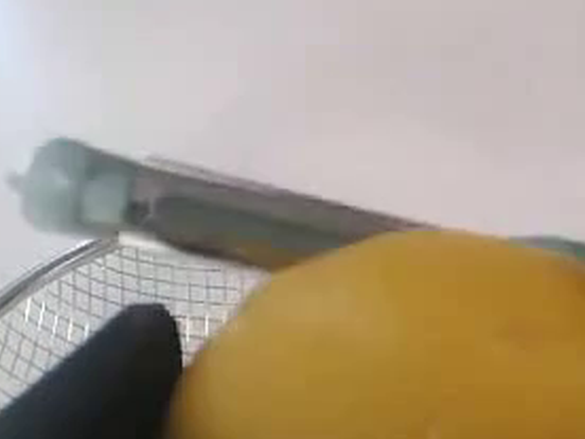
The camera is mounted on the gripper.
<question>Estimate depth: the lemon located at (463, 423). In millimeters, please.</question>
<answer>The lemon located at (463, 423) sits about 82 mm away.</answer>
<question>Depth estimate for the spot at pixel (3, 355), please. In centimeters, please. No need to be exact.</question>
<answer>About 41 cm from the camera.</answer>
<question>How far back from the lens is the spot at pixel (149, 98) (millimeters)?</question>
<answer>Its depth is about 506 mm.</answer>
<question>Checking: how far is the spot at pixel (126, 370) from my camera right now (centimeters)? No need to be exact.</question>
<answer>I'd estimate 10 cm.</answer>
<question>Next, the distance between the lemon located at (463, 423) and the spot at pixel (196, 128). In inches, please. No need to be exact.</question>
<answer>16 in or so.</answer>
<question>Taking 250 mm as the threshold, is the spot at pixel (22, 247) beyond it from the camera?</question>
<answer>yes</answer>
